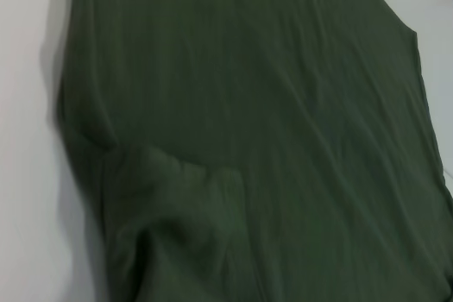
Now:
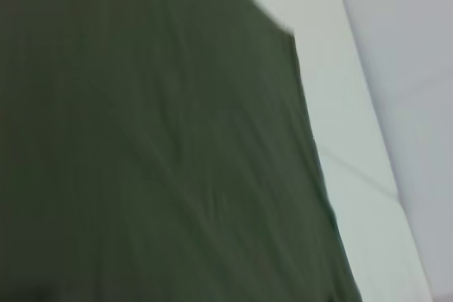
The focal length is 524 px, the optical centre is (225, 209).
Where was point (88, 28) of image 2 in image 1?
[262, 16]
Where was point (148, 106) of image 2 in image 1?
[308, 95]
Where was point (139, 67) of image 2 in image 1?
[301, 59]
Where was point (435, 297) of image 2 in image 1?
out of view
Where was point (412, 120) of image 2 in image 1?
out of view
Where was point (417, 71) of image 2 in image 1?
out of view
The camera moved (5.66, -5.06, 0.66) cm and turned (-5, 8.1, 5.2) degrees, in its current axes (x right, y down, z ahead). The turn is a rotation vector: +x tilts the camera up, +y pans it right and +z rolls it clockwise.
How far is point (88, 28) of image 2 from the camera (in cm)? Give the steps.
Same point in image 1: (262, 16)
Lens distortion: small
With the camera's turn undone = (262, 16) rotated by (5, -8.1, -5.2) degrees = (167, -38)
Shift in x = 167 − 88 = 79 px
Pixels from centre = 167 − 225 = -58 px
Depth = (focal length × move right − pixels from centre × move ahead) / shift = (524 × 5.66 − (-58) × 0.66) / 79 = (2965.84 − (-38.28)) / 79 = 3004.12 / 79 = 38.0 cm
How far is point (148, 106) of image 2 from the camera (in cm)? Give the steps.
Same point in image 1: (308, 95)
Lens distortion: small
With the camera's turn undone = (308, 95) rotated by (5, -8.1, -5.2) degrees = (221, 44)
Shift in x = 221 − 148 = 73 px
Pixels from centre = 221 − 225 = -4 px
Depth = (focal length × move right − pixels from centre × move ahead) / shift = (524 × 5.66 − (-4) × 0.66) / 73 = (2965.84 − (-2.64)) / 73 = 2968.48 / 73 = 40.7 cm
